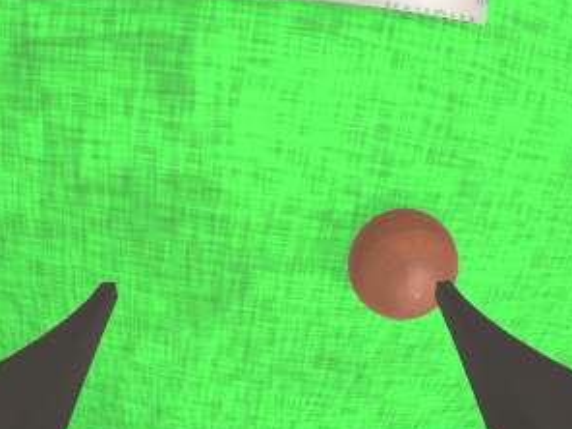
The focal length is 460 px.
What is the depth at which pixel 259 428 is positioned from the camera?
226 millimetres

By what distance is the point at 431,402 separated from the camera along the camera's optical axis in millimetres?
221

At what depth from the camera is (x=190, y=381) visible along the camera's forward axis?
21.1 cm

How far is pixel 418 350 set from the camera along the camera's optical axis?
0.20 metres

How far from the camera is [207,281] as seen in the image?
0.610ft

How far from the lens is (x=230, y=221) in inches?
6.87

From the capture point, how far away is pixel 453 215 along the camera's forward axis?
0.575 ft

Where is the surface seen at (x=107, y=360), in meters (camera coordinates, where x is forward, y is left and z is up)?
(0.206, 0.086, -0.072)

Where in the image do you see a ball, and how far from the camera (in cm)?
(400, 263), 14.2 cm

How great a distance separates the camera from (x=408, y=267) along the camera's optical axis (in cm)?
14.1
